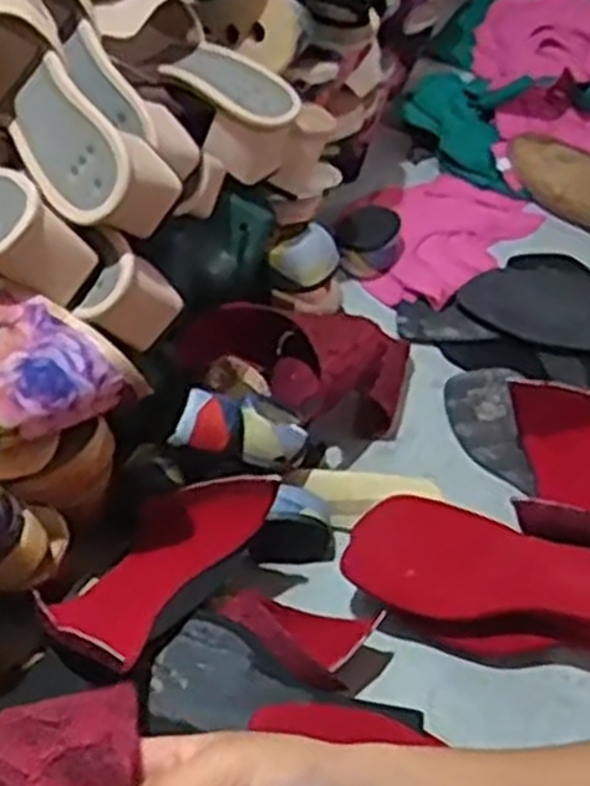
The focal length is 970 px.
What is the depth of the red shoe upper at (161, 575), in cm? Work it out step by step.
Opposite edges: (80, 656), (260, 475)
Physical size: about 15.8 cm
Size in pixels = sqrt((260 - 80)^2 + (656 - 475)^2) = 255 px
Depth = focal length * physical size / size in pixels = 970 * 15.8 / 255 = 60.1 cm
